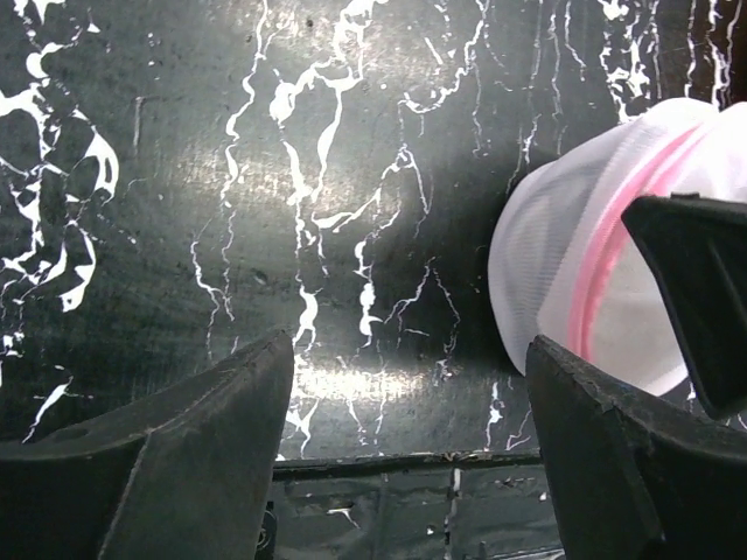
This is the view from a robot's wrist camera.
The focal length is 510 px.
sideways alignment to the laundry bag at (574, 291): right: 7.1 cm
the laundry bag at (574, 291) camera distance: 21.8 cm
